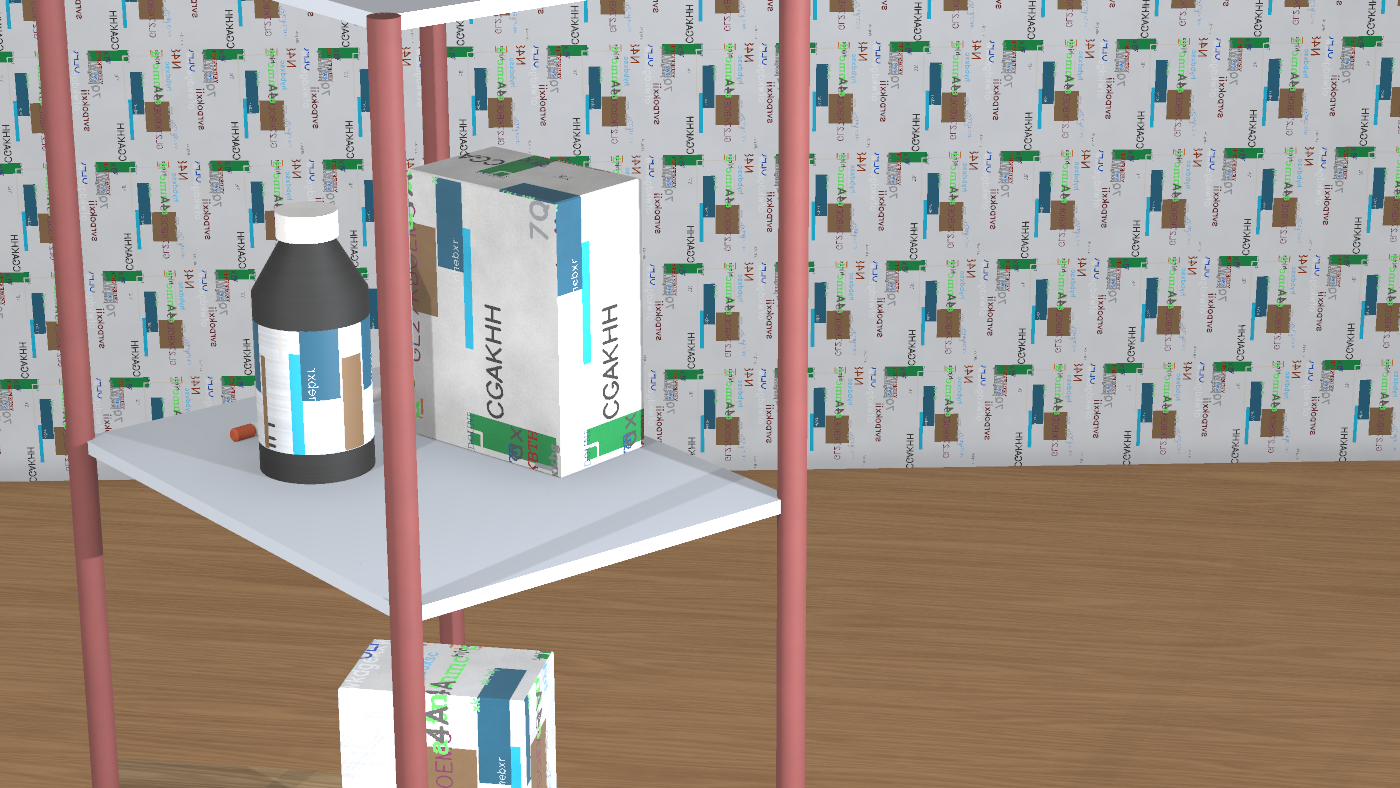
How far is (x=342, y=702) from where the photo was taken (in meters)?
1.55

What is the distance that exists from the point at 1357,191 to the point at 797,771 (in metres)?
3.00

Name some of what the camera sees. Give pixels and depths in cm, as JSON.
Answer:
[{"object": "bottle", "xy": [312, 353], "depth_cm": 148.1}]

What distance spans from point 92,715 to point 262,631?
2.31m

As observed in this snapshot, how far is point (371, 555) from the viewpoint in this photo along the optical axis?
1.41 m

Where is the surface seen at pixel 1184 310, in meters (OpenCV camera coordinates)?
(0.684, -0.118, 4.402)

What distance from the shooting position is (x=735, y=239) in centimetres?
434.7

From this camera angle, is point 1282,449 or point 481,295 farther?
point 1282,449

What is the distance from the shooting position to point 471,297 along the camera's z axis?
1518mm

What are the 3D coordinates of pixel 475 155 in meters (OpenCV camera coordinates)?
(-0.112, -0.118, 1.550)

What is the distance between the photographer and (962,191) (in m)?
4.34

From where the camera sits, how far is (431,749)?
155.2 cm

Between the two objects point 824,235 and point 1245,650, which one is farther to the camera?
point 824,235

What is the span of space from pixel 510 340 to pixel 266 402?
121 millimetres

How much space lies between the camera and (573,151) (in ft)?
14.10

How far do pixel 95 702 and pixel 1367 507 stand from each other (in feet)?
9.73

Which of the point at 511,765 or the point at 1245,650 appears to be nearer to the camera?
the point at 511,765

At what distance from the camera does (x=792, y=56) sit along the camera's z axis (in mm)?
1408
